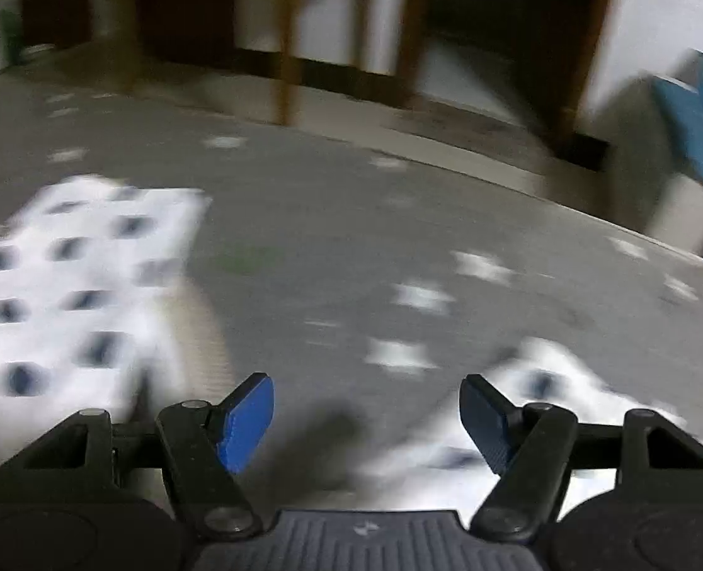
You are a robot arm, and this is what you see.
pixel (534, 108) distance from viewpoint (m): 2.10
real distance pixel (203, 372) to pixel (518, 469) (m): 0.18
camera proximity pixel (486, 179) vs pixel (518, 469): pixel (518, 469)
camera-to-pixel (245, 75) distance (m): 2.23
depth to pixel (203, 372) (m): 0.21
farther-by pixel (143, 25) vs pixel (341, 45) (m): 0.32
